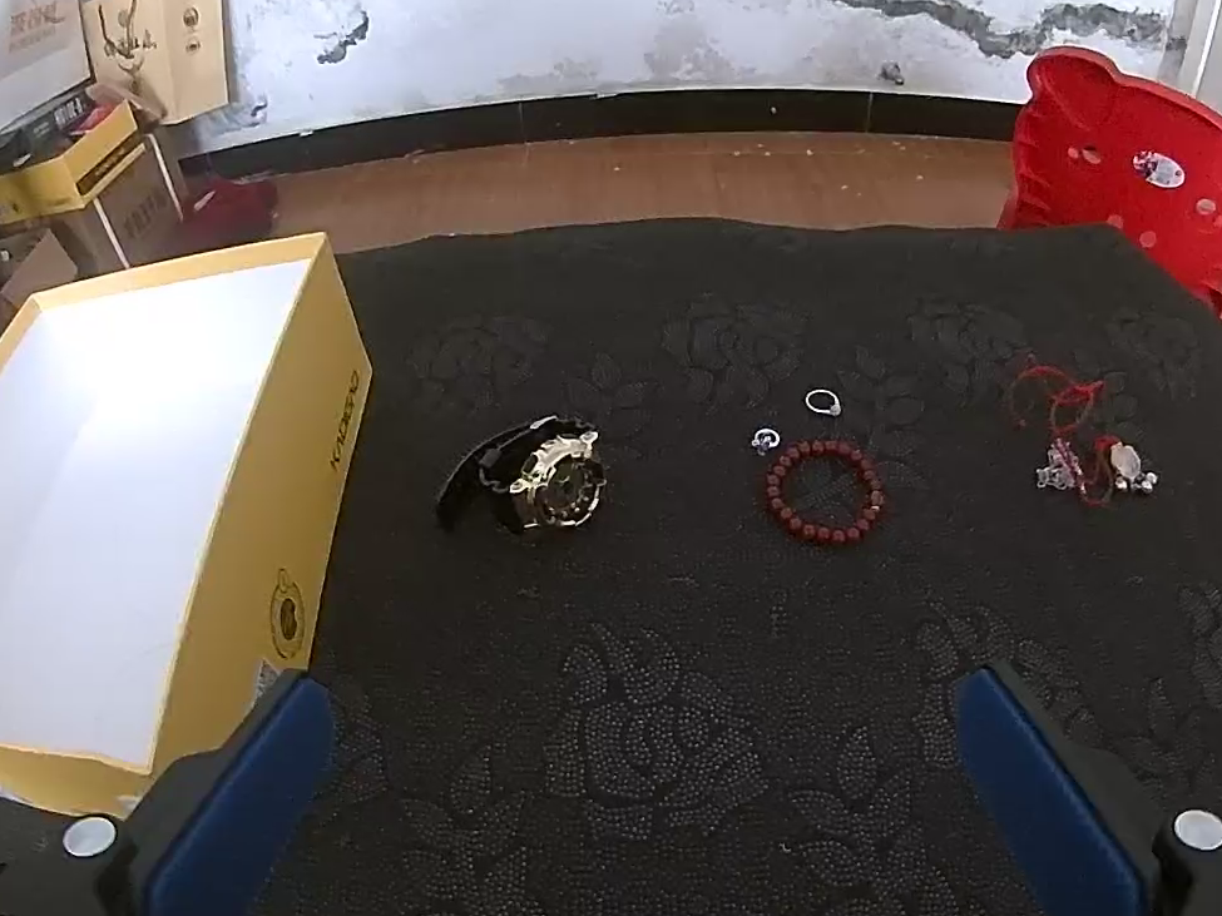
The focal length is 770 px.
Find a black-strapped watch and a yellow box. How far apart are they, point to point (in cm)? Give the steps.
Black-strapped watch: pixel (540, 473), depth ≈ 36.5 cm
Yellow box: pixel (102, 569), depth ≈ 37.9 cm
Difference in the image plane ≈ 28.3 cm
Depth difference = 37.9 − 36.5 = 1.4 cm
Total distance = √(difference in the image plane² + depth difference²) = √(28.3² + 1.4²) = 28.3 cm
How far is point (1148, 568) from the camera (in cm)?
35.8
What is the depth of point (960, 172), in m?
1.56
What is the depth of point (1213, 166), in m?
0.58
